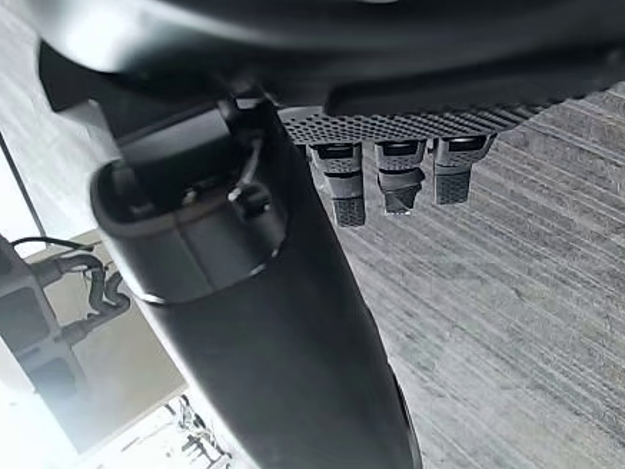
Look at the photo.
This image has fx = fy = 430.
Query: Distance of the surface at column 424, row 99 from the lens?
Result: About 6.9 centimeters
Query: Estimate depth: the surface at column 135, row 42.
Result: About 5.8 centimeters
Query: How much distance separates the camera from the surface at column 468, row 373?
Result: About 97.3 centimeters
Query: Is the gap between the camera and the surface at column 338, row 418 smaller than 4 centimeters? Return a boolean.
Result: False
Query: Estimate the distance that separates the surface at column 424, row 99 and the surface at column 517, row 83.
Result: About 1.3 centimeters
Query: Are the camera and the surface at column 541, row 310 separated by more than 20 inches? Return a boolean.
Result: True
